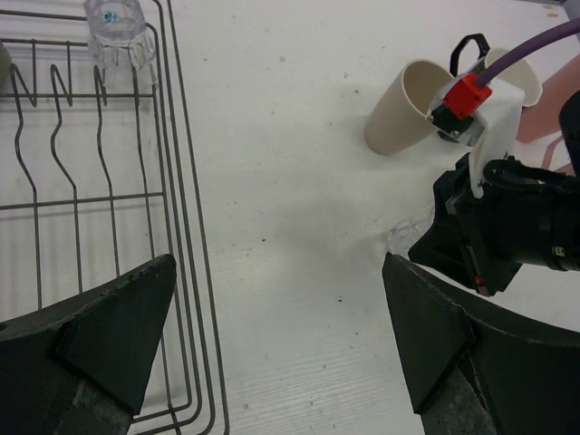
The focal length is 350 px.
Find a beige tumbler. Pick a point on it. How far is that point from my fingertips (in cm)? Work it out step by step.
Where the fingertips would meet: at (276, 278), depth ≈ 14.8 cm
Beige tumbler: at (397, 124), depth ≈ 38.7 cm
Ahead = object depth − fingertip depth = 38.7 − 14.8 = 23.9 cm
Right of the fingertips ≈ 12.0 cm
Down from the fingertips ≈ -12.9 cm
Straight-line distance = √(ahead² + right² + down²) = √(23.9² + 12.0² + (-12.9)²) = 29.7 cm
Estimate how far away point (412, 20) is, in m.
0.550
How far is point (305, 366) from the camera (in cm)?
35.1
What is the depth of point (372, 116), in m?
0.427
